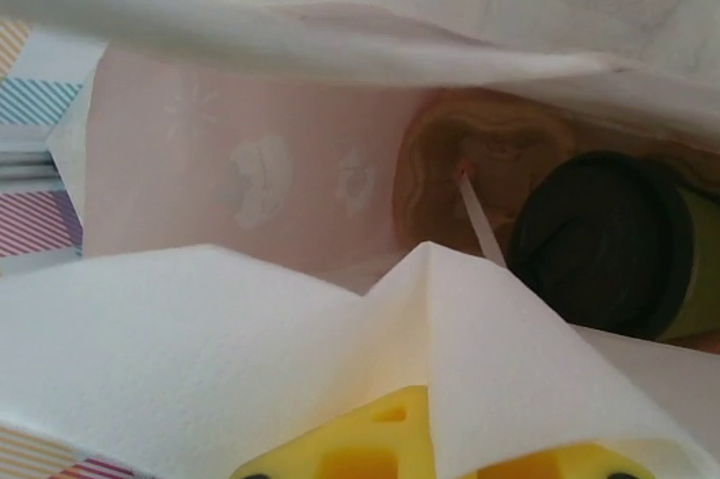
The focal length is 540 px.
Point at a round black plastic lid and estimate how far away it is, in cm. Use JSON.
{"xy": [602, 243], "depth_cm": 21.5}
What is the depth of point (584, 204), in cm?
22.4
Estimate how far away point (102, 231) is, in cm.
17.3
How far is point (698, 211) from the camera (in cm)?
21.5
